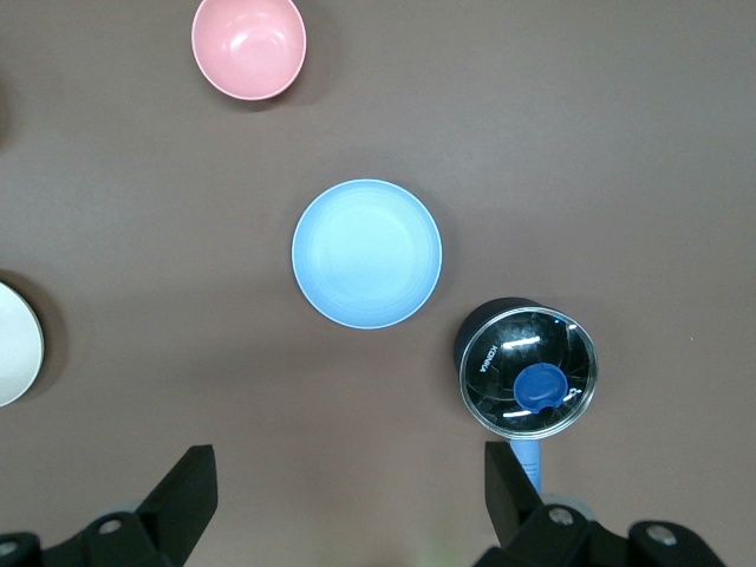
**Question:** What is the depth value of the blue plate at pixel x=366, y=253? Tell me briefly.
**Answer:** 62.5 centimetres.

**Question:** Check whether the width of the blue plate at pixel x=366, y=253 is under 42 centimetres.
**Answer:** Yep

